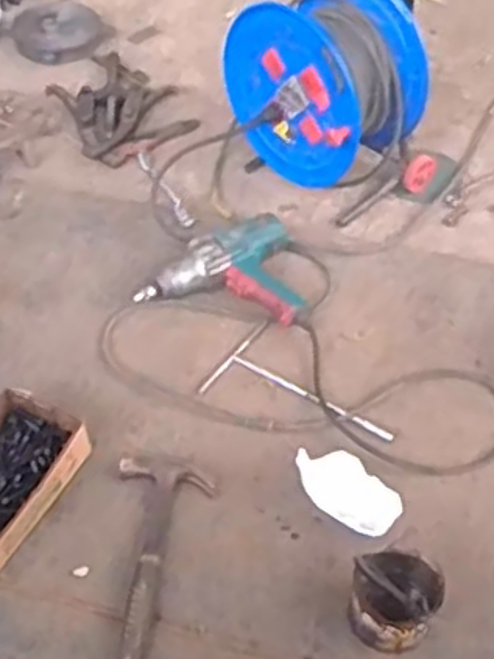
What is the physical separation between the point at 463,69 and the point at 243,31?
644 millimetres

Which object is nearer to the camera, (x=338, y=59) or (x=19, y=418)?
(x=19, y=418)

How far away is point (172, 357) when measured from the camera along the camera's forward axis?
1331 mm

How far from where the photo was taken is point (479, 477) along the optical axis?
119.4 centimetres

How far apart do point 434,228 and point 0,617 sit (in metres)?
0.956

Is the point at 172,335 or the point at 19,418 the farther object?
the point at 172,335

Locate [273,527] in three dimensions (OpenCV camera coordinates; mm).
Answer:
(34, 256, 1127)

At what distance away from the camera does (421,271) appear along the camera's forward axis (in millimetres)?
1459

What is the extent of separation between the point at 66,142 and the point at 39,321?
43.9cm

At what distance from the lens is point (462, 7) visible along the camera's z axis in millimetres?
2146

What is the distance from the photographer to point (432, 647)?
40.07 inches

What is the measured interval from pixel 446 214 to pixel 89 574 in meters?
0.887

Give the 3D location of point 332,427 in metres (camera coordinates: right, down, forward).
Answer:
(0.120, 0.138, 1.237)

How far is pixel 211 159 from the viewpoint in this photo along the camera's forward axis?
1.640m

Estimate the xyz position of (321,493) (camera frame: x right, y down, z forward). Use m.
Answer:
(0.095, 0.208, 1.114)

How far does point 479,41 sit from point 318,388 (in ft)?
3.604

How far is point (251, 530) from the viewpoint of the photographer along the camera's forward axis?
3.683 ft

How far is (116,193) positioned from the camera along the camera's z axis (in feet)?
5.182

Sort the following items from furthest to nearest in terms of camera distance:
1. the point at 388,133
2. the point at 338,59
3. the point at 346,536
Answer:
the point at 388,133, the point at 338,59, the point at 346,536

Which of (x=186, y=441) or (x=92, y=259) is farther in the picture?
(x=92, y=259)

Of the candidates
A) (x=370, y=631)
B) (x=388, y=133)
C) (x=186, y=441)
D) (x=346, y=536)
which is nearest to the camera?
(x=370, y=631)

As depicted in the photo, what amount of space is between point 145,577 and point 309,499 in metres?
0.231

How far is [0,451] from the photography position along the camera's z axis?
3.871 feet
